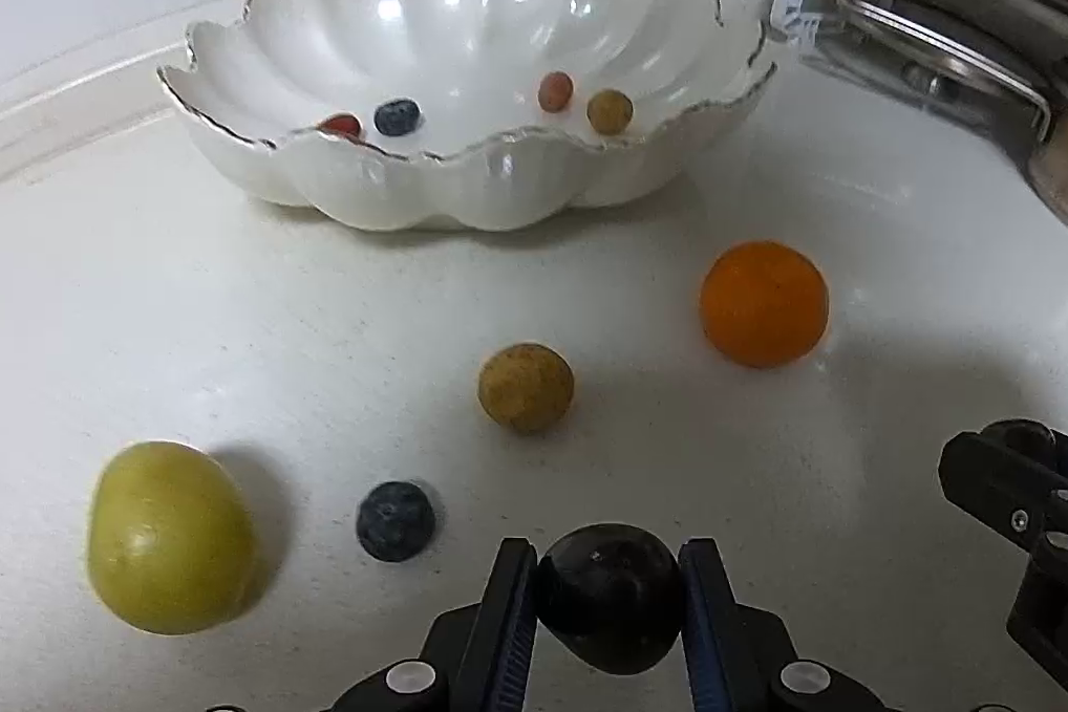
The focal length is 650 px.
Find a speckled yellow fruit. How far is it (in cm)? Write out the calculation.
Position in the image: (529, 378)
Opposite edges: (484, 366), (567, 407)
Span in the image = √((567 − 484)² + (407 − 366)²) = 93 px
Real span ≈ 2.7 cm
Depth = focal length × real span ÷ span in the image = 650 × 2.7 ÷ 93 = 18.9 cm
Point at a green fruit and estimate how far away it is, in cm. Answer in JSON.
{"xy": [173, 548], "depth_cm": 11.6}
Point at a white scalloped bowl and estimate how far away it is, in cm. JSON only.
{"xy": [453, 33], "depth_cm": 34.8}
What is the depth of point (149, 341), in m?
0.200
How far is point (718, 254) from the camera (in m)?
0.263
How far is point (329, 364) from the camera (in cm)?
20.3
